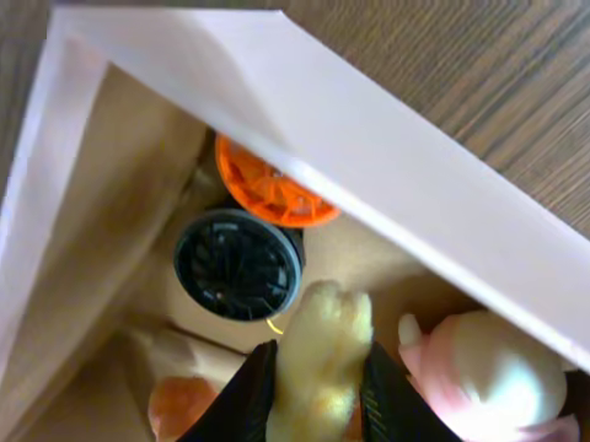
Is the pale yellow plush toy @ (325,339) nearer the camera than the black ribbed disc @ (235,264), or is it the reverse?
the pale yellow plush toy
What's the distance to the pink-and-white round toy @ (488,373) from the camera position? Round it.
~13 cm
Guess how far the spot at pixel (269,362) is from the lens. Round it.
~8 cm
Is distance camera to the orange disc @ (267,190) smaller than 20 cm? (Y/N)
Y
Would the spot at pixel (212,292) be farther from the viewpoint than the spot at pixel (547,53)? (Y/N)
Y
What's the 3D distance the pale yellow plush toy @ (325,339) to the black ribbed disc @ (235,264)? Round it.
~7 cm
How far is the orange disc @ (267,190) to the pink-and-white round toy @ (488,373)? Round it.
~10 cm
